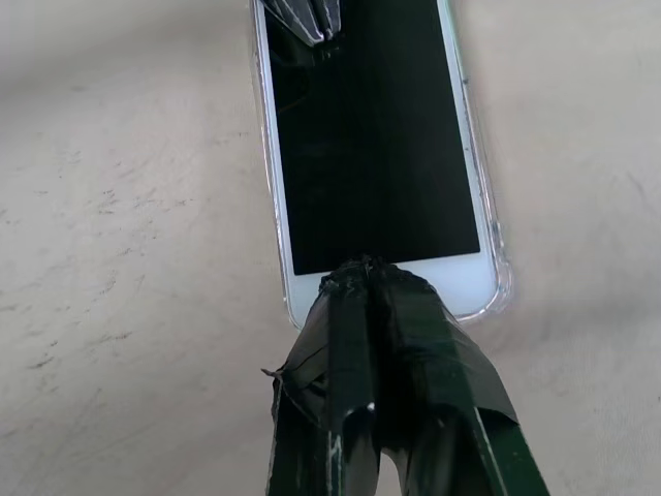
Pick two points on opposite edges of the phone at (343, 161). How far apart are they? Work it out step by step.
Physical span ≈ 5.9 cm
Edge pixels: (268, 172), (475, 143)
Apparent span = √((475 - 268)² + (172 - 143)²) = 209 px
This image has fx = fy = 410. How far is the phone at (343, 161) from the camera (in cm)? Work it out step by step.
Depth = focal length × physical span / apparent span = 410 × 5.9 / 209 = 11.6 cm
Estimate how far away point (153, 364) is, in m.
0.111
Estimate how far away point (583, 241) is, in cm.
11.6
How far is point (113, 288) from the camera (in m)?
0.116
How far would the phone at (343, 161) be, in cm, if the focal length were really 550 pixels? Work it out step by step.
Depth = focal length × physical span / apparent span = 550 × 5.9 / 209 = 15.5 cm
